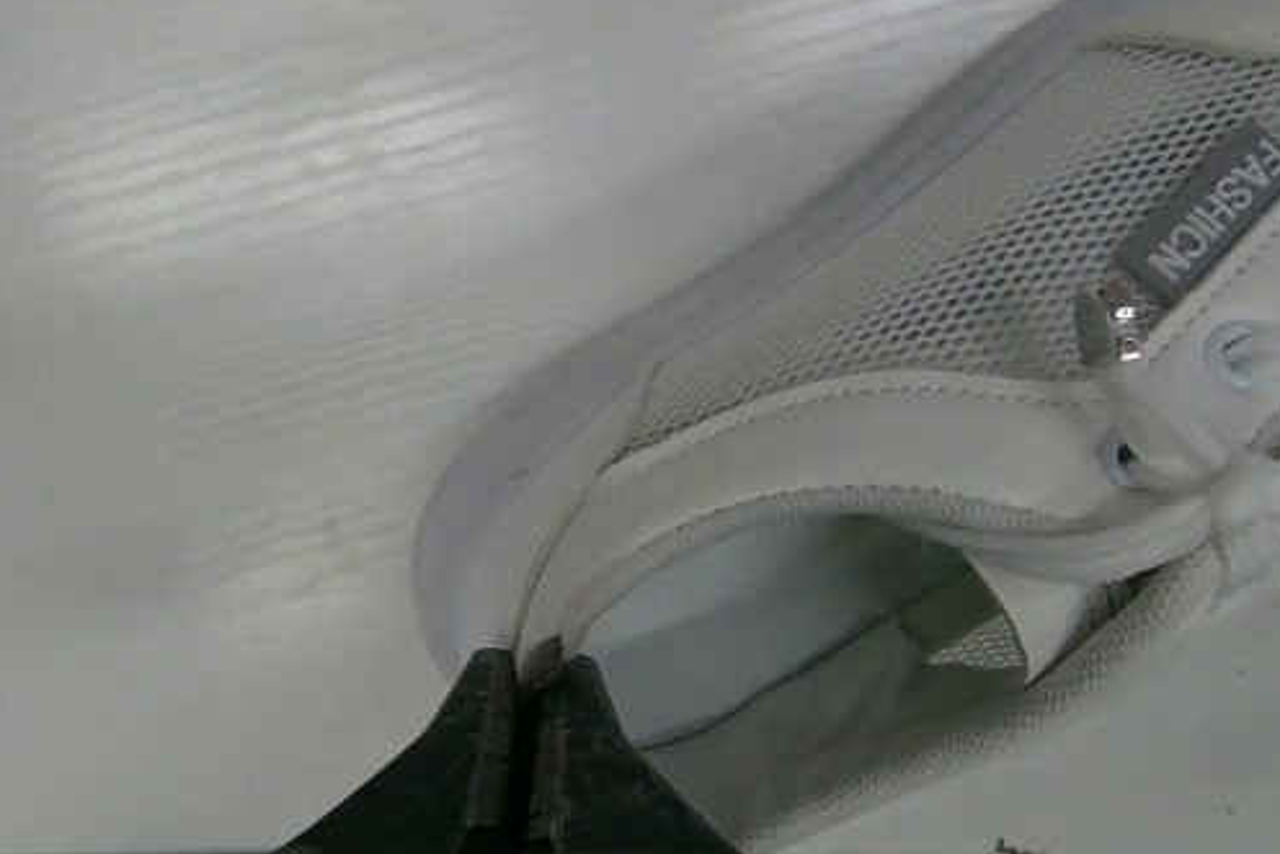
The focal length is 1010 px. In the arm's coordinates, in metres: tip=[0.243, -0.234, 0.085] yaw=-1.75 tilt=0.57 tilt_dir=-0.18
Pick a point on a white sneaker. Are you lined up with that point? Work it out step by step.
White sneaker: pixel (1043, 393)
Spot straight below the gripper: (550, 530)
Gap right in the image ≈ 0.072 m
Gap up in the image ≈ 0.040 m
Image right, in the arm's axes = (cos(yaw), sin(yaw)) = (cos(-1.75), sin(-1.75)) = (-0.178, -0.984)
Image up, in the arm's axes = (-sin(yaw), cos(yaw)) = (0.984, -0.178)
Move = gap right · image right + gap up · image up = 0.072 · (-0.178, -0.984) + 0.040 · (0.984, -0.178) = (0.027, -0.078) m
Goal = tip + move = (0.243, -0.234) + (0.027, -0.078) = (0.270, -0.312) m
Distance to move = √(0.027² + (-0.078)²) = 0.083 m
Lined up (within 0.02 m)? 0.083 ≥ 0.02, so no
